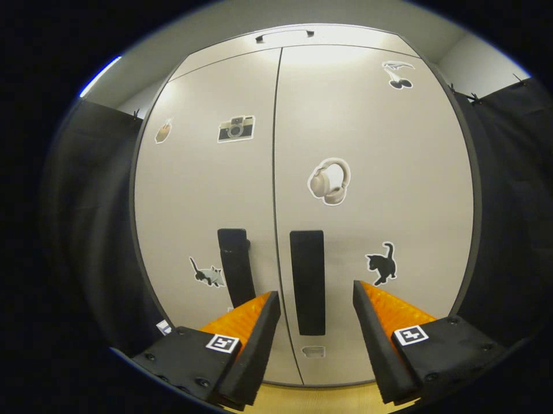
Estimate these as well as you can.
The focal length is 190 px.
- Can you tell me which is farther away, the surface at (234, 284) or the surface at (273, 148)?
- The surface at (273, 148).
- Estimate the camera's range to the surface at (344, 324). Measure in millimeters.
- About 194 mm.
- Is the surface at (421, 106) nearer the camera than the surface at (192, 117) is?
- Yes.
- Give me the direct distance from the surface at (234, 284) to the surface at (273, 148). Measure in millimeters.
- About 181 mm.
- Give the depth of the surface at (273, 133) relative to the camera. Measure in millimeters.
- About 210 mm.
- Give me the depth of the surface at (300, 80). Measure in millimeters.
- About 201 mm.
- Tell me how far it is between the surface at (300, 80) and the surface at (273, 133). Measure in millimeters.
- About 106 mm.
